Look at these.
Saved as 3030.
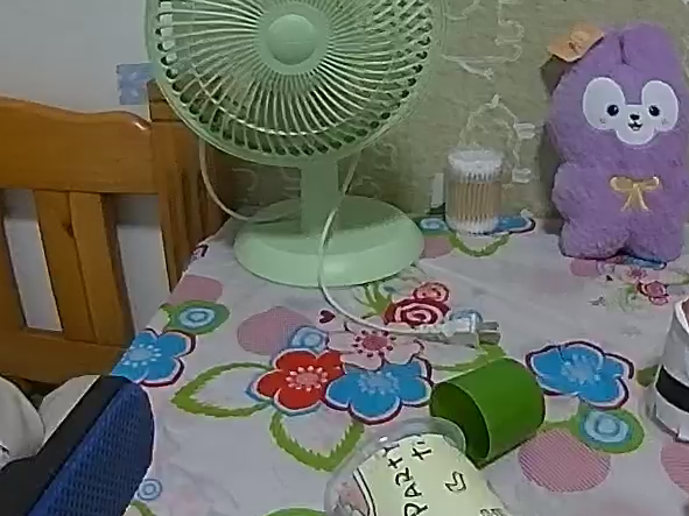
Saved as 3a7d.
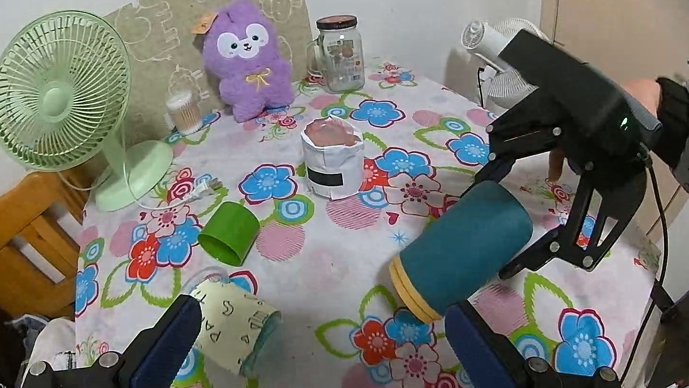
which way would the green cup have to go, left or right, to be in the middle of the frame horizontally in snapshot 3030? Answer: left
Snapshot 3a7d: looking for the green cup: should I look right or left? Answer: left
